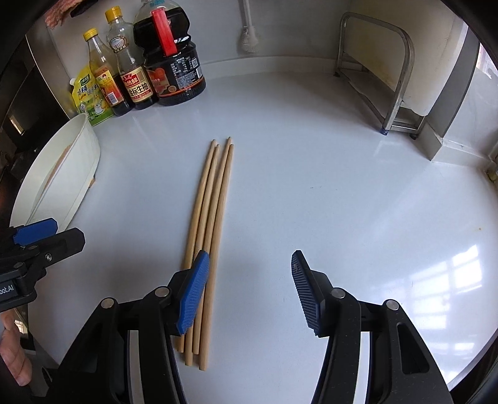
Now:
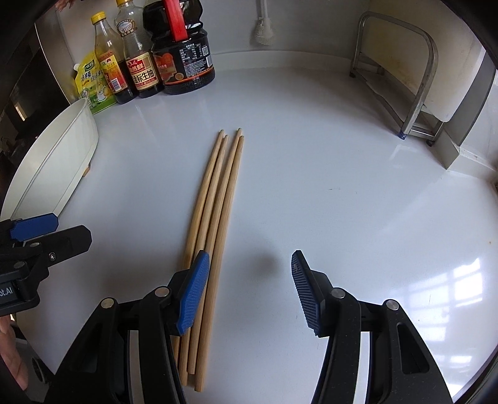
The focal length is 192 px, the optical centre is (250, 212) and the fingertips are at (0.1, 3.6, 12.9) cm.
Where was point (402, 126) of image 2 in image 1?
[383, 122]
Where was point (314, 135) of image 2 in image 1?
[298, 138]
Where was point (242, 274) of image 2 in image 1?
[239, 272]
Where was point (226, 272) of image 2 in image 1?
[223, 269]
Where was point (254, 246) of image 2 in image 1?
[249, 244]
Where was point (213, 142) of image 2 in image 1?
[207, 150]
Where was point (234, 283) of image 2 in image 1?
[232, 278]
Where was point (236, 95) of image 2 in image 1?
[226, 104]
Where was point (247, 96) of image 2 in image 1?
[237, 104]
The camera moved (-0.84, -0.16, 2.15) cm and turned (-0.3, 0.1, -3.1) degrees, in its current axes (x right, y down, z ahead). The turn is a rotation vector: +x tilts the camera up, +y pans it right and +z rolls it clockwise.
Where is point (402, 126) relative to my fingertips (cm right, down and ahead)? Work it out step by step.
Same point in image 1: (383, 122)
Lens distortion: too large to triangulate
Depth ~ 18.3 cm
Right of the camera ~ 21.2 cm
Down from the camera ~ -12.0 cm
From the fingertips = (right, down, depth) - fingertips = (21.2, -12.0, 18.3) - (0.1, 3.6, 12.9) = (21.1, -15.6, 5.4) cm
Between the fingers? no
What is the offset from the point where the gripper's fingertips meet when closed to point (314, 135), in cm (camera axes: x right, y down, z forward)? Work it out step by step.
Same point in image 1: (298, 138)
Lens distortion: too large to triangulate
Depth ~ 19.7 cm
Right of the camera ~ 7.3 cm
Down from the camera ~ -8.8 cm
From the fingertips = (right, down, depth) - fingertips = (7.3, -8.8, 19.7) - (0.1, 3.6, 12.9) = (7.2, -12.4, 6.8) cm
Between the fingers? no
